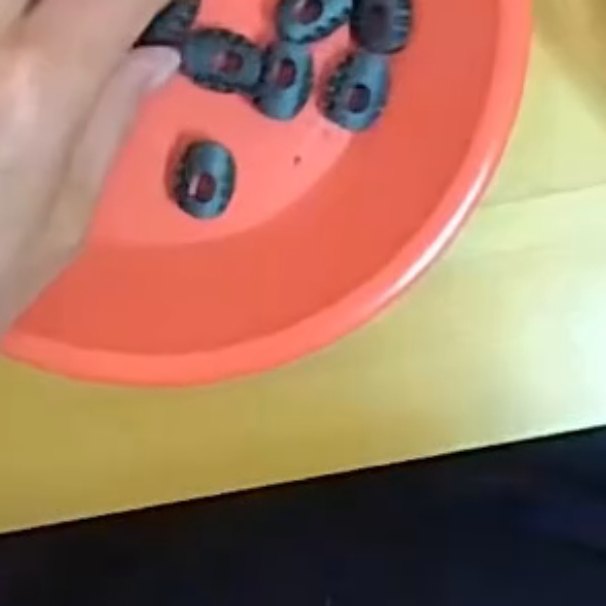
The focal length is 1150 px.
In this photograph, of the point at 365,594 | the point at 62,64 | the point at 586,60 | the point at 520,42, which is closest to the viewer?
the point at 62,64

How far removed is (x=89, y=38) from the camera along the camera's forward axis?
0.256 m

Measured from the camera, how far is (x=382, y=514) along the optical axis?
0.420 metres

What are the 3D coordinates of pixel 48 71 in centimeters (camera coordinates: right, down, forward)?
(-5.6, -5.1, 24.8)

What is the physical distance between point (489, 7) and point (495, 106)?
0.027m

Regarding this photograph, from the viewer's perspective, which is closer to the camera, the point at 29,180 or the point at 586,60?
the point at 29,180

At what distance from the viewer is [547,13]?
1.123 ft

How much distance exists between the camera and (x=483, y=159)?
1.032 ft

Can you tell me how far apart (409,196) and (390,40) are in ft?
0.146

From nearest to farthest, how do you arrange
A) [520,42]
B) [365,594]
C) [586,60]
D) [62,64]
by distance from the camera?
1. [62,64]
2. [520,42]
3. [586,60]
4. [365,594]

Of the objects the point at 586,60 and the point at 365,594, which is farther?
the point at 365,594

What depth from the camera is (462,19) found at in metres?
0.313

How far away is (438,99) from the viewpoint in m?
0.319

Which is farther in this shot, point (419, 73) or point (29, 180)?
point (419, 73)

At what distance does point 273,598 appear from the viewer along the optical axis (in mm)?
406

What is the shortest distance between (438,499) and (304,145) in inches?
6.01

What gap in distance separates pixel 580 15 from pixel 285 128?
9.3 centimetres

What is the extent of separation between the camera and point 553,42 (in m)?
0.345

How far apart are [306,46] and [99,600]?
0.218 metres

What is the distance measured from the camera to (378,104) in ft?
1.069

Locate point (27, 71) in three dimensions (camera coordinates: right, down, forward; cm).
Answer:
(-6.0, -5.0, 24.6)

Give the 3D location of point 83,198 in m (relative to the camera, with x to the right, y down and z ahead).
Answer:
(-0.055, -0.026, 0.285)
